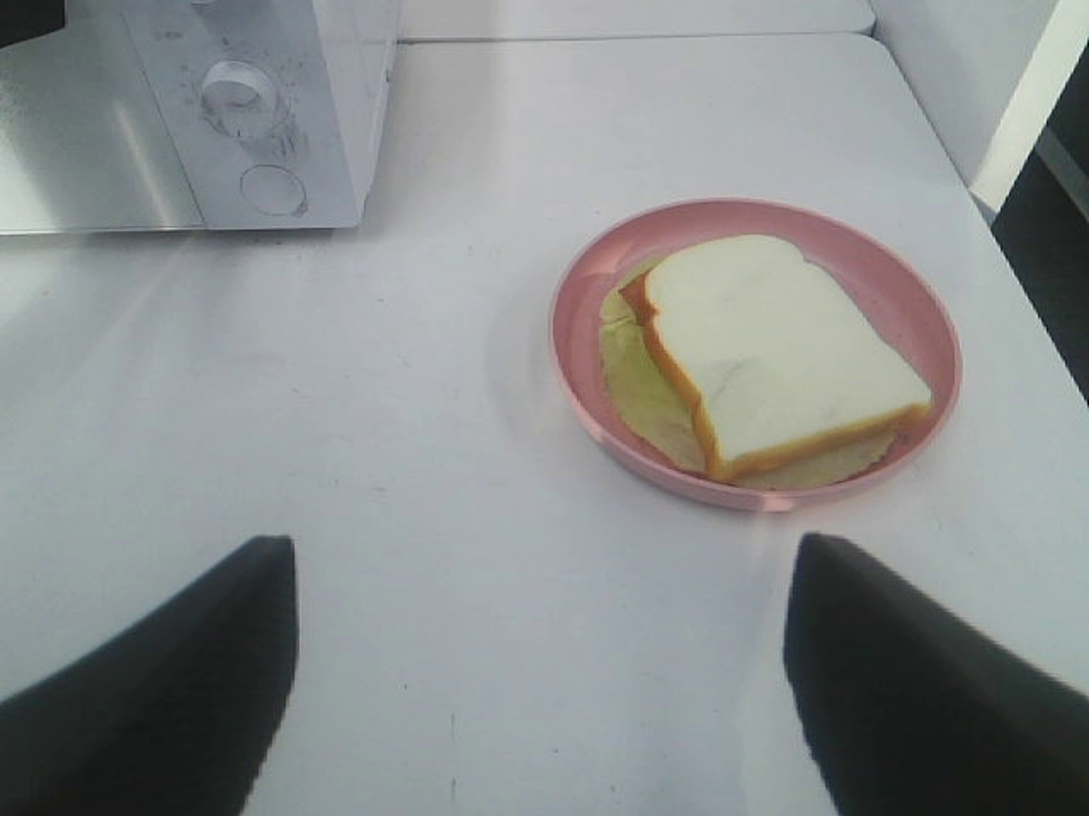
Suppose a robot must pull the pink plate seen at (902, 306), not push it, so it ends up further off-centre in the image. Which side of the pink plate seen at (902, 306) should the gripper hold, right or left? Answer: right
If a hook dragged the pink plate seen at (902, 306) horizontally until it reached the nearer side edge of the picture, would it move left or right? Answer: right
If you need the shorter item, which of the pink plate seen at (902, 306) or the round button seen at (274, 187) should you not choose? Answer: the pink plate
